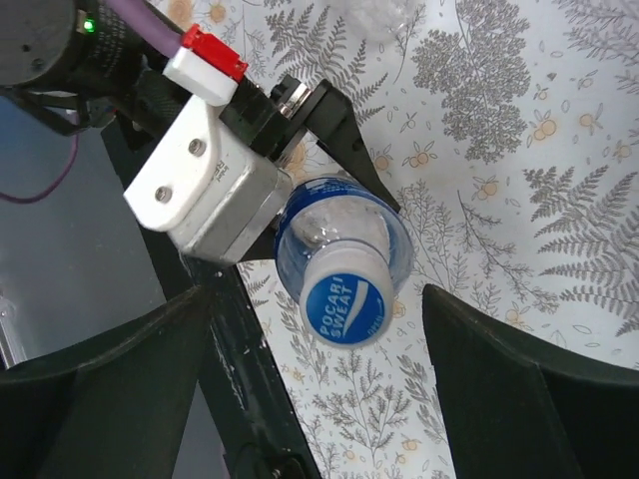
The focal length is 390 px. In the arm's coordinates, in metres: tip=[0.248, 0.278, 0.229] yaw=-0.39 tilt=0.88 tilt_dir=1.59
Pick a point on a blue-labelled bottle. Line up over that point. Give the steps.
Blue-labelled bottle: pixel (344, 253)
Where the gripper would land: (428, 246)
Offset right in the image ≈ 0.018 m, after correcting for the viewing angle (in raw pixels, the point is left of the landing spot)
Offset up in the image ≈ 0.018 m
Image right, in the arm's axes = (cos(yaw), sin(yaw)) = (cos(-0.39), sin(-0.39)) = (0.925, -0.380)
Image up, in the arm's axes = (-sin(yaw), cos(yaw)) = (0.380, 0.925)
Move = offset right × image right + offset up × image up = 0.018 × (0.925, -0.380) + 0.018 × (0.380, 0.925) = (0.023, 0.010) m
Goal = tip + move = (0.248, 0.278) + (0.023, 0.010) = (0.271, 0.288) m
Length of the move = √(0.023² + 0.010²) = 0.025 m
Lined up already (within 0.02 m)? 0.025 ≥ 0.02, so no
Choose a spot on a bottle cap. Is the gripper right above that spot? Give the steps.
Bottle cap: pixel (346, 294)
Where the gripper would land: (428, 246)
Offset right in the image ≈ 0.021 m, after correcting for the viewing angle (in raw pixels, the point is left of the landing spot)
Offset up in the image ≈ 0.007 m, after correcting for the viewing angle (in raw pixels, the point is below the landing spot)
Image right, in the arm's axes = (cos(yaw), sin(yaw)) = (cos(-0.39), sin(-0.39)) = (0.925, -0.380)
Image up, in the arm's axes = (-sin(yaw), cos(yaw)) = (0.380, 0.925)
Move = offset right × image right + offset up × image up = 0.021 × (0.925, -0.380) + 0.007 × (0.380, 0.925) = (0.022, -0.002) m
Goal = tip + move = (0.248, 0.278) + (0.022, -0.002) = (0.270, 0.276) m
Length of the move = √(0.022² + (-0.002)²) = 0.022 m
Lined up (within 0.02 m)? 0.022 ≥ 0.02, so no
